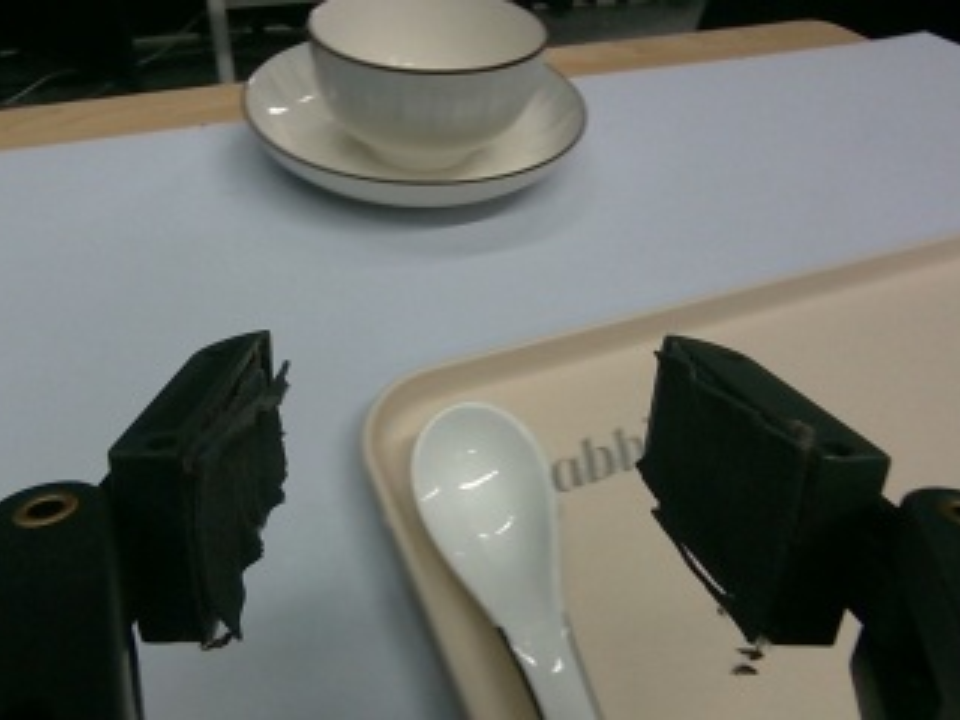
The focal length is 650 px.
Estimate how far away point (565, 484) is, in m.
0.21
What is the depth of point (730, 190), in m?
0.36
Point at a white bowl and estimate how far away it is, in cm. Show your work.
Position in the image: (421, 88)
Edges: (319, 85), (538, 85)
Apparent size = 538 - 319 = 219 px
True size ≈ 10.1 cm
Distance from the camera = focal length × true size / apparent size = 650 × 10.1 / 219 = 30.0 cm
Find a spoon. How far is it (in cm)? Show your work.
Position in the image: (478, 469)
Edges: (463, 402), (528, 683)
Apparent size = √((528 - 463)² + (683 - 402)²) = 288 px
True size ≈ 8.6 cm
Distance from the camera = focal length × true size / apparent size = 650 × 8.6 / 288 = 19.4 cm
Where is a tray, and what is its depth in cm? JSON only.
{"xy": [898, 334], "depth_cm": 27.6}
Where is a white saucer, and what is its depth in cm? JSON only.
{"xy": [280, 112], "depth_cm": 35.3}
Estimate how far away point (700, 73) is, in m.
0.46
